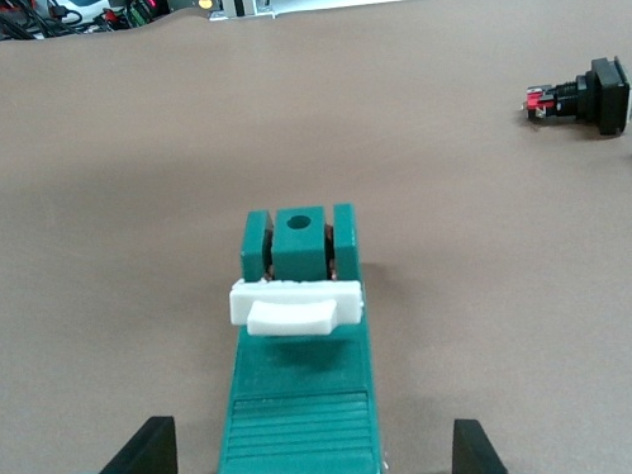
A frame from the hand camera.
**Question:** I need to know: is the load switch at x=300, y=399 nearer the camera than the point at x=410, y=156 is? (Y/N)
**Answer:** Y.

**Question:** If I drew a straight line from the load switch at x=300, y=399 to the point at x=527, y=465, how long would it be, in mm? No need to be exact. Use a full sentence.
**Answer:** A string stretched from the load switch at x=300, y=399 to the point at x=527, y=465 would measure 74mm.

**Question:** Is the point at x=85, y=370 more remote from the camera than the point at x=527, y=465? (Y/N)
**Answer:** Y.

**Question:** Along the camera's optical axis, how much farther is the point at x=341, y=58 than the point at x=174, y=307, in mm? No need to be exact. Use a full sentence.
**Answer:** The camera's distance to the point at x=341, y=58 is greater than its distance to the point at x=174, y=307 by 256mm.

**Question:** How far off is the point at x=193, y=247 from the point at x=341, y=58, in mm? No need to be exact. Use a full sentence.
**Answer:** The vector from the point at x=341, y=58 to the point at x=193, y=247 has a length of 295mm.

**Question:** What depth does the camera see the point at x=193, y=247 at, in mm? No need to be exact. Use a full sentence.
**Answer:** The point at x=193, y=247 appears at a camera distance of 255mm.

**Question:** Depth to the point at x=236, y=29, please. I need it in mm. No need to be exact. Use a full sentence.
**Answer:** From the viewpoint of this photo, the point at x=236, y=29 is 605mm away.

